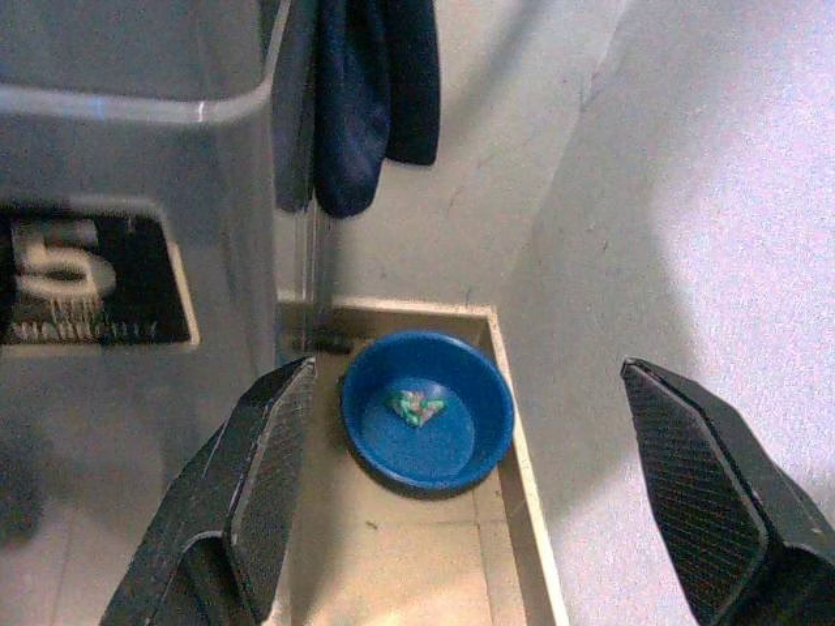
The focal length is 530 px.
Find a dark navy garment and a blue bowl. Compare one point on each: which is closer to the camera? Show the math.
Dark navy garment: pixel (379, 81), depth ≈ 36.8 cm
Blue bowl: pixel (445, 455), depth ≈ 84.4 cm
Comparison: 36.8 < 84.4
Answer: dark navy garment
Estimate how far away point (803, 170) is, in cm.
34.1
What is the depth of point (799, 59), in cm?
35.2
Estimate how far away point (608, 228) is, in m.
0.558
